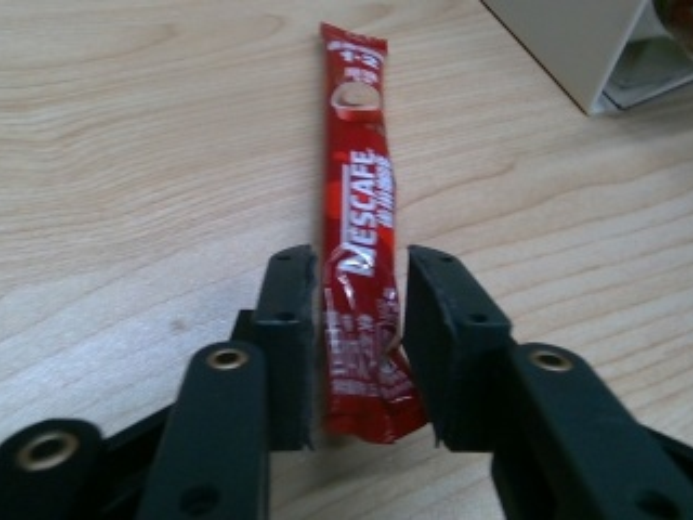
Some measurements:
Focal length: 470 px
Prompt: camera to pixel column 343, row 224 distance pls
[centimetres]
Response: 11.6 centimetres

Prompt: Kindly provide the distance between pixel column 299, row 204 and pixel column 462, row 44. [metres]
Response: 0.114 metres

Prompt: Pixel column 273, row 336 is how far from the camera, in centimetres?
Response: 6.7 centimetres

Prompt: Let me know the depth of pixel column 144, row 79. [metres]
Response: 0.150 metres

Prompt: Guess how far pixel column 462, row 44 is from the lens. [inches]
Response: 7.8 inches

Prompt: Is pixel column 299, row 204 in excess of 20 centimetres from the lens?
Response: No

